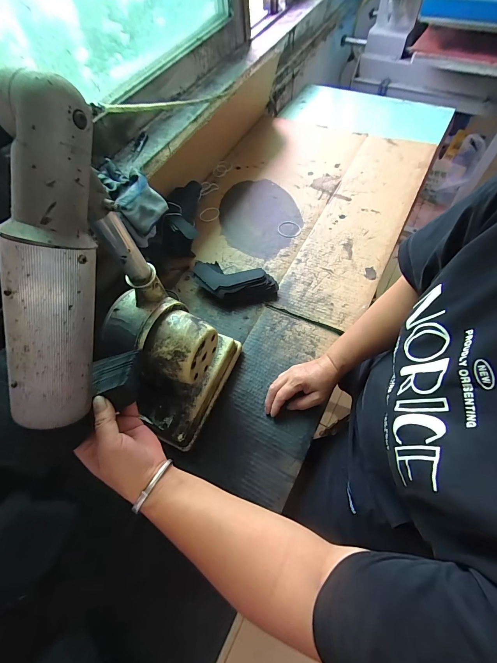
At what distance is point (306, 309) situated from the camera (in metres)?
0.626

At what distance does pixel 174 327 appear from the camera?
1.339 feet

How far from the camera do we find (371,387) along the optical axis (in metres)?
0.446

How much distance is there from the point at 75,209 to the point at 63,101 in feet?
0.214

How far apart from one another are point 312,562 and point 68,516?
0.411 metres

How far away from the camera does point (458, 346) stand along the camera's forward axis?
0.855 ft

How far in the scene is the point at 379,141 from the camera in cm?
85.7

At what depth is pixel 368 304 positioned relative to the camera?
0.615 meters

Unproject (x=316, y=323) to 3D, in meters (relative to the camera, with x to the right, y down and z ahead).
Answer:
(0.141, -0.017, 0.609)

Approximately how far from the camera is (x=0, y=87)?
0.616 feet

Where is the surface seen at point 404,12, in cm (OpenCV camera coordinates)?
(55.2, -113.3, 103.7)

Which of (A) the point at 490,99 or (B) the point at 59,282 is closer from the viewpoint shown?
(B) the point at 59,282

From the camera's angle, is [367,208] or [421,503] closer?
[421,503]

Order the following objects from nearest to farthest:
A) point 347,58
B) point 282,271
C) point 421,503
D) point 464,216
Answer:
1. point 421,503
2. point 464,216
3. point 282,271
4. point 347,58

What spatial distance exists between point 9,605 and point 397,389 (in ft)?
1.852

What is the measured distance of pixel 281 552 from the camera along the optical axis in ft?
0.885

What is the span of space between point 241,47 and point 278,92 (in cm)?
19.6

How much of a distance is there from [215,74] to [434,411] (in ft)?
3.269

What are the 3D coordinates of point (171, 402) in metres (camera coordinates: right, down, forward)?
(-0.128, 0.120, 0.489)

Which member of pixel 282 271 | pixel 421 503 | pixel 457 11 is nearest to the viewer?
pixel 421 503

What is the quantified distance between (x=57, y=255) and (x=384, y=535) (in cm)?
52.0

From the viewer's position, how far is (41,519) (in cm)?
45.1

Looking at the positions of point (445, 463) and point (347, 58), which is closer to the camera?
point (445, 463)
